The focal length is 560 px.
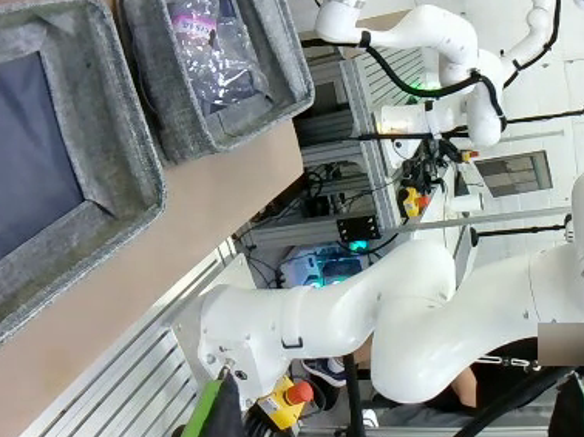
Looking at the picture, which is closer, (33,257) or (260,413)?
(33,257)

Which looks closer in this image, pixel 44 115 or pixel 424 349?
pixel 44 115

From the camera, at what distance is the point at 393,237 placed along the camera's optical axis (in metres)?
1.997

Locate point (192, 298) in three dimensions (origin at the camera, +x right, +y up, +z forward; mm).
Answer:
(-161, -126, 887)

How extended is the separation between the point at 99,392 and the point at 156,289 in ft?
0.643

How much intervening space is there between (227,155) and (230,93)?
89mm

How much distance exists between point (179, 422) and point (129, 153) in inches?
18.70

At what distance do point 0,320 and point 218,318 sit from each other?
1.624ft

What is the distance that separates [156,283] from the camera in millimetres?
621

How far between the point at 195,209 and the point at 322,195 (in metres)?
1.788

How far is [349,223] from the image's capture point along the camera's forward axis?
77.88 inches

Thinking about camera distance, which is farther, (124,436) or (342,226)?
(342,226)

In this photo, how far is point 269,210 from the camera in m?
2.208

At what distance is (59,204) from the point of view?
50.4 cm

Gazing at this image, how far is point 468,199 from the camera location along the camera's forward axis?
7.982 feet

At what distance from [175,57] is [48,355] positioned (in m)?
0.324

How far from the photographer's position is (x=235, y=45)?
0.767m

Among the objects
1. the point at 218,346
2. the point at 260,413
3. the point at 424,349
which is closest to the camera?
the point at 424,349

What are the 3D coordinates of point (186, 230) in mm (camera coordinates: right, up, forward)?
(-129, -14, 677)

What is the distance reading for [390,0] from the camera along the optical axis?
2.025m

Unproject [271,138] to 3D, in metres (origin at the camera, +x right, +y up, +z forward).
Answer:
(-0.034, 0.126, 0.881)

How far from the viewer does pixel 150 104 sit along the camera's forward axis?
0.611 meters

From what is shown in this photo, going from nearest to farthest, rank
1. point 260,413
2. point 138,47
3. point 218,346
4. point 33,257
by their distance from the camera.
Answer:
1. point 33,257
2. point 138,47
3. point 218,346
4. point 260,413
